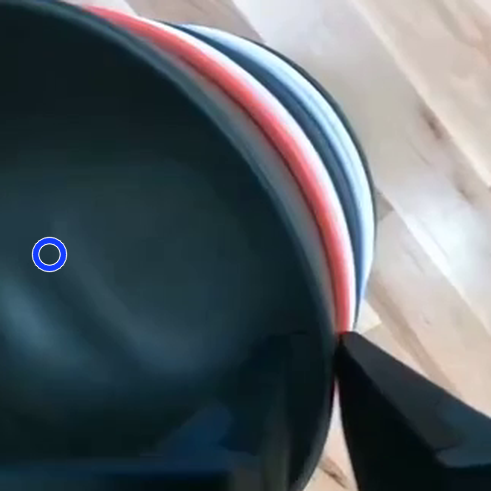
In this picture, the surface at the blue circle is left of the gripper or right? left
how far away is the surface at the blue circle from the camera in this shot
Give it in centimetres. 16.3
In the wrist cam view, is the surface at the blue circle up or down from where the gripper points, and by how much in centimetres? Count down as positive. -0.3
